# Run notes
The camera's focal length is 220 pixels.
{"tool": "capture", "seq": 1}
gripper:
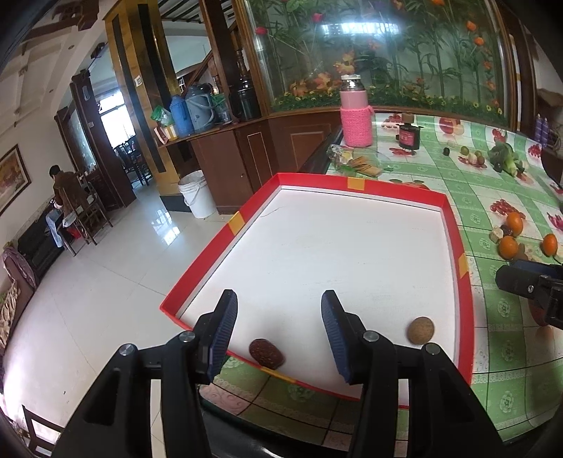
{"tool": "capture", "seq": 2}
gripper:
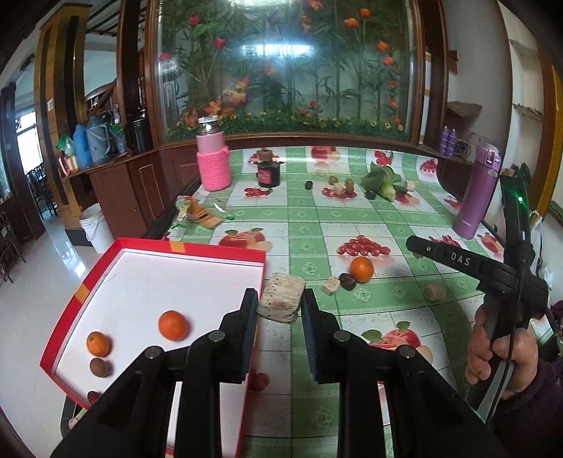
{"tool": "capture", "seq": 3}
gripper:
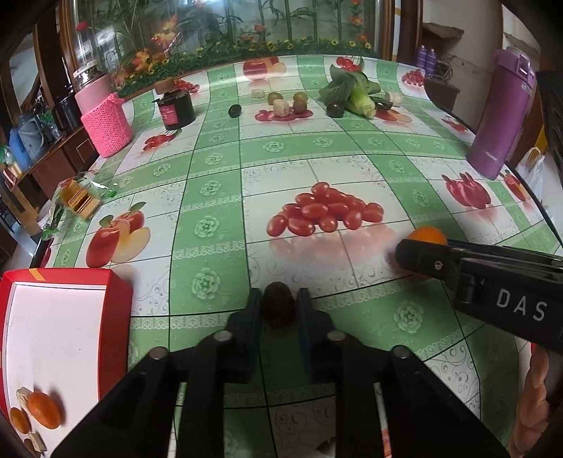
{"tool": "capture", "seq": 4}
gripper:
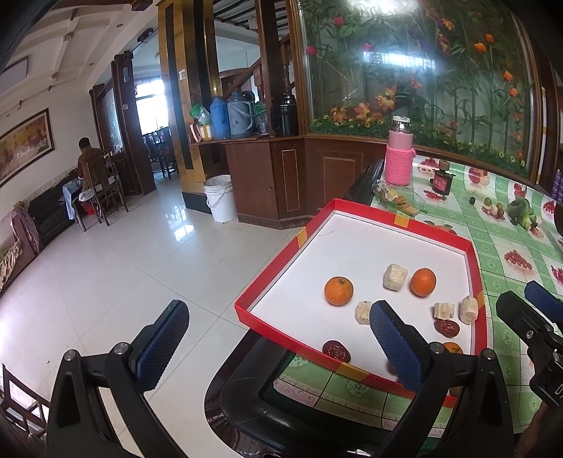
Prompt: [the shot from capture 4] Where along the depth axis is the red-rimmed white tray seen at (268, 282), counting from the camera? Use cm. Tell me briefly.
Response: Roughly 24cm.

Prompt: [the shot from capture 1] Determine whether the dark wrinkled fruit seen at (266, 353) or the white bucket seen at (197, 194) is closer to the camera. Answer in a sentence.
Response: I'd say the dark wrinkled fruit.

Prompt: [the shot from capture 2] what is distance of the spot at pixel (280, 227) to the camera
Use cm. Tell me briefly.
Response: Somewhere near 39cm.

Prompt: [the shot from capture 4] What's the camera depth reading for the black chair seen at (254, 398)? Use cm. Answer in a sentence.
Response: The depth is 15cm.

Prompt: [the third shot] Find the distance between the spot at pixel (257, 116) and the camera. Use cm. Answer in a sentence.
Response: Its depth is about 29cm.

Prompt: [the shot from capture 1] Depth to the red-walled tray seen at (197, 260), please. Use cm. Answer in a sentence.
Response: Its depth is about 21cm.

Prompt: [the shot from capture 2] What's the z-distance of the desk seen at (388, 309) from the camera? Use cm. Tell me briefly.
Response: 24cm, roughly.

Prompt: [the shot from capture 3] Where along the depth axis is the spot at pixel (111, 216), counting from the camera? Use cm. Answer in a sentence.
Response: I'd estimate 18cm.

